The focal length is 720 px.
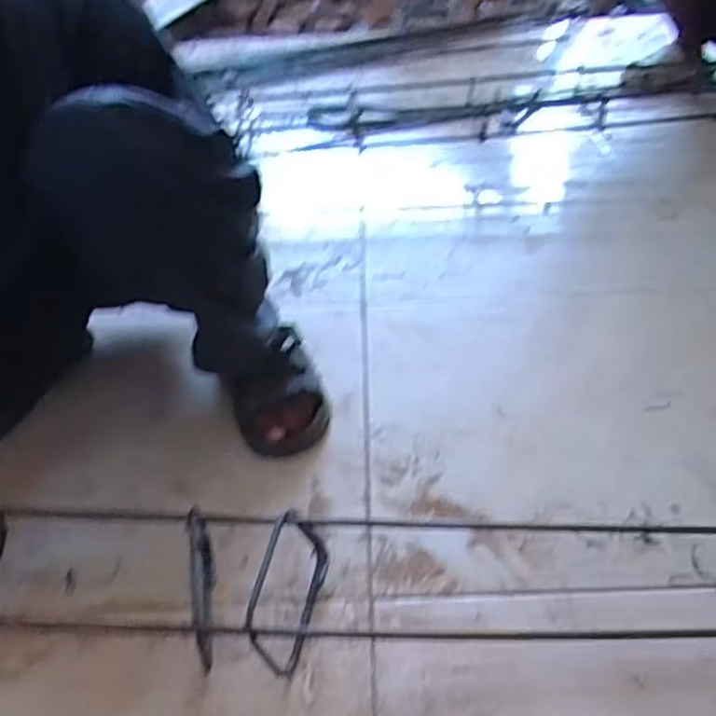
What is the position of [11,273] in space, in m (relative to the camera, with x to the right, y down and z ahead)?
(-0.305, -0.074, 0.636)

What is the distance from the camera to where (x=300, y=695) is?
0.620 meters

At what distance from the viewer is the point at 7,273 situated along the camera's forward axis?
0.634m

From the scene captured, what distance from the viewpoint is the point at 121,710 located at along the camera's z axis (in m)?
0.621

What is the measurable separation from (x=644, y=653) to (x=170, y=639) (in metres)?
0.421

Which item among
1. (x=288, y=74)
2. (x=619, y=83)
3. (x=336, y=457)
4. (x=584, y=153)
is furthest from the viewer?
(x=288, y=74)

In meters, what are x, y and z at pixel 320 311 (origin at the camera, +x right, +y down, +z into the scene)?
(-0.054, -0.066, 1.032)

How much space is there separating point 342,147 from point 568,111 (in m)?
0.422

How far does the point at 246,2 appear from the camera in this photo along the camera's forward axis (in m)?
2.183

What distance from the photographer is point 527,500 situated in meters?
0.753

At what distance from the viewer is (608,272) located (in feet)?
3.311

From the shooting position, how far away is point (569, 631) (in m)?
0.653

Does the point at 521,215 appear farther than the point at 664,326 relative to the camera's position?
Yes

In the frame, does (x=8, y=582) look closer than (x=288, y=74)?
Yes

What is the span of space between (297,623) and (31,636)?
25.1 cm

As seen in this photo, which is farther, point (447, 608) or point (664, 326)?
point (664, 326)

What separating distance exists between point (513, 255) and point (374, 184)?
338mm

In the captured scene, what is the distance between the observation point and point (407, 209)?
1280 mm

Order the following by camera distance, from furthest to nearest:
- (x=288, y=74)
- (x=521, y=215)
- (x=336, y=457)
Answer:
(x=288, y=74), (x=521, y=215), (x=336, y=457)

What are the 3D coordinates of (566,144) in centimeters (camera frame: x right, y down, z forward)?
(38.2, -39.1, 132.3)

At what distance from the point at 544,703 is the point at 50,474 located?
0.566 m

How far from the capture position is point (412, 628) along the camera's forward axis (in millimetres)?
664

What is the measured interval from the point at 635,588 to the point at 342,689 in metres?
0.281
